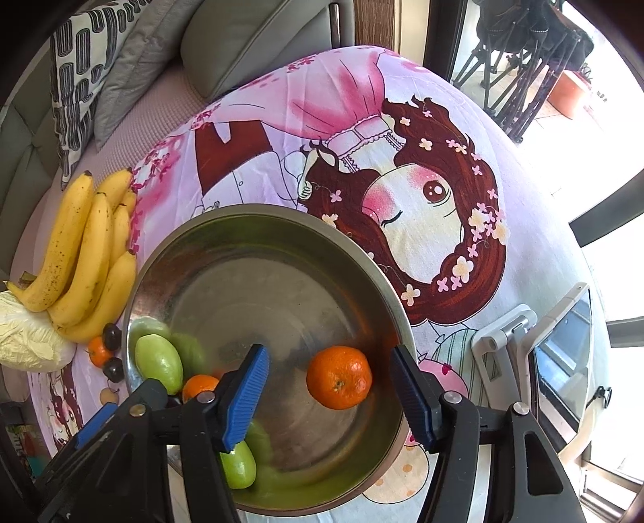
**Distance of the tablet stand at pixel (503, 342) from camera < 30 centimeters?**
Yes.

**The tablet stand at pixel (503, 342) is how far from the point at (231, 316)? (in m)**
0.199 meters.

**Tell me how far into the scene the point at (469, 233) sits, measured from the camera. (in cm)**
15.8 centimeters.

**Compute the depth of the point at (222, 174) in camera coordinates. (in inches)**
8.1 inches.

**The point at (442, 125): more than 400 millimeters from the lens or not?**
No.

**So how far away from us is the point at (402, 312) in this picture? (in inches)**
5.2 inches.

